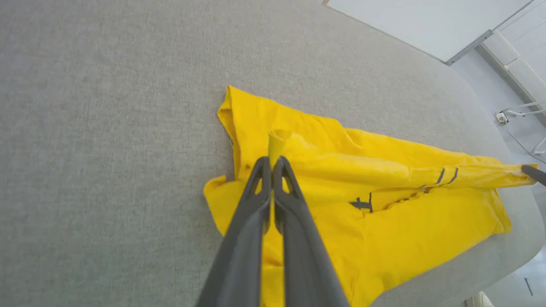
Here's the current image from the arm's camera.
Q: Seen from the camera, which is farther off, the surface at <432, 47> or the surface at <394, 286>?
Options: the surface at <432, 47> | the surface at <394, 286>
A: the surface at <432, 47>
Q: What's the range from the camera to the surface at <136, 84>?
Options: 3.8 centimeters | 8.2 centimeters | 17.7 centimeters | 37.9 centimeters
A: 17.7 centimeters
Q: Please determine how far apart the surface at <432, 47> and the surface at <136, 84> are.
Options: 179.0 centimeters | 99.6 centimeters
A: 179.0 centimeters
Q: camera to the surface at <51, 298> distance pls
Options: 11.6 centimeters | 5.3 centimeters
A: 11.6 centimeters
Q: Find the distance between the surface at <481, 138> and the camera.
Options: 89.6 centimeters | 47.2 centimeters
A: 47.2 centimeters
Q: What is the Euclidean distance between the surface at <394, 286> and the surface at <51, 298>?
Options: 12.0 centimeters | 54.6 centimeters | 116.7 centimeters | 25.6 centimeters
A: 25.6 centimeters
